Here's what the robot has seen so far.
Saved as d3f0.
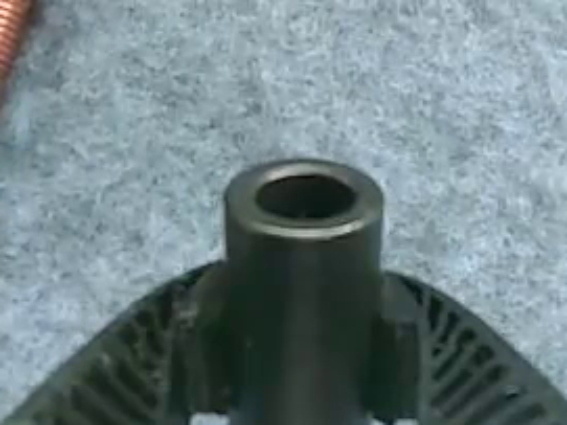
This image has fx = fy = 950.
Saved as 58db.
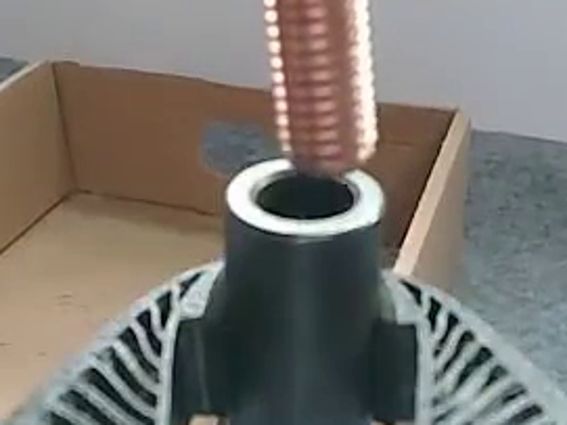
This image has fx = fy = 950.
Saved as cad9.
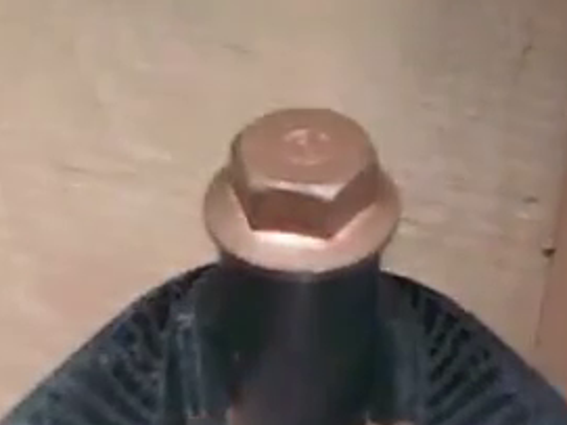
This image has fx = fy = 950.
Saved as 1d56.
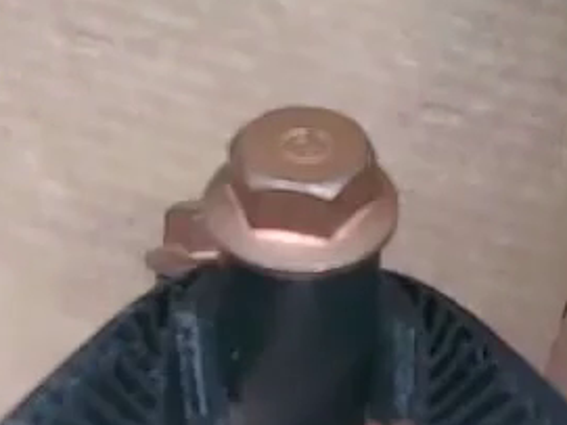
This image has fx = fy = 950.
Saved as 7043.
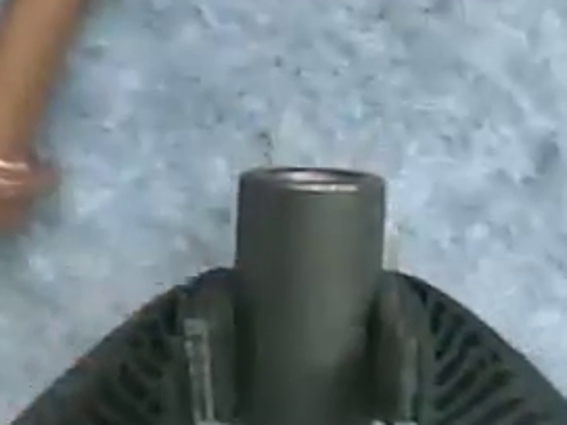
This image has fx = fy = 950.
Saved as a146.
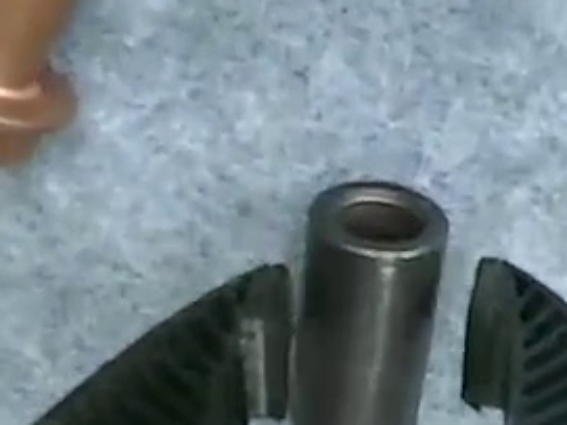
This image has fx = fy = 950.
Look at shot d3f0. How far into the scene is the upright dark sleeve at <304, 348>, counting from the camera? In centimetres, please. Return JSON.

{"estimate_cm": 11.0}

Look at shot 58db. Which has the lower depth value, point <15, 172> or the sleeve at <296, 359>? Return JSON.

{"estimate": "sleeve at <296, 359>"}

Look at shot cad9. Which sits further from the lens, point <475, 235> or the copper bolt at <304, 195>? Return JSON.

{"estimate": "point <475, 235>"}

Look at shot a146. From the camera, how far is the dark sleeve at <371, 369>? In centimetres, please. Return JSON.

{"estimate_cm": 11.4}

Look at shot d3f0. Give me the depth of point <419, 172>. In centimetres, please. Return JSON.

{"estimate_cm": 17.3}

